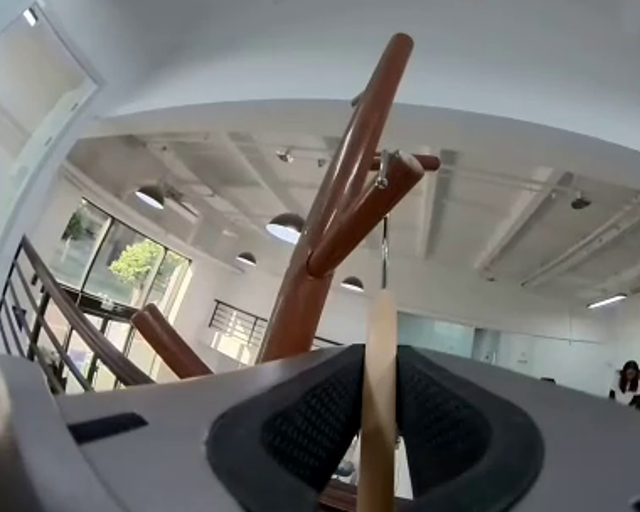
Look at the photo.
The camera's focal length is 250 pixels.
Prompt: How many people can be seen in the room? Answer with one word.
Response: One

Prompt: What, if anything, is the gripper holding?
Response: It is holding a thin, light wood-coloured piece with a metal hook at the top, which looks like part of a hanger.

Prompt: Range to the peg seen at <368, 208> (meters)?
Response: 0.15

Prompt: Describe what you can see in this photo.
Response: A dark gripper points up at a reddish-brown wooden stand with angled pegs, in a bright white room. Dome-shaped lamps hang from the ceiling, and large windows on the left show green leaves outside. A person with dark hair is partly visible at the right edge.

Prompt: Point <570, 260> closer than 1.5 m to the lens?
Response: No.

